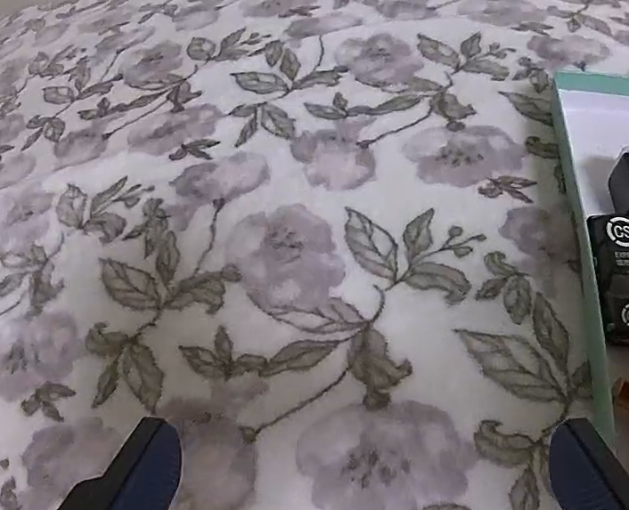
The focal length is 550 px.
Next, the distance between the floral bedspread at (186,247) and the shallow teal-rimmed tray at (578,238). 0.222 metres.
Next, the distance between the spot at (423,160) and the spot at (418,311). 0.111 metres.
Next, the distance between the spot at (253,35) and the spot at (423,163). 0.233 metres.
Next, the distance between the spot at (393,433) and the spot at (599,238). 0.140 metres.
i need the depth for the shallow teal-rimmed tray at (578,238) 0.262 metres.
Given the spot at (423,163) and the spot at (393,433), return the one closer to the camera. The spot at (393,433).
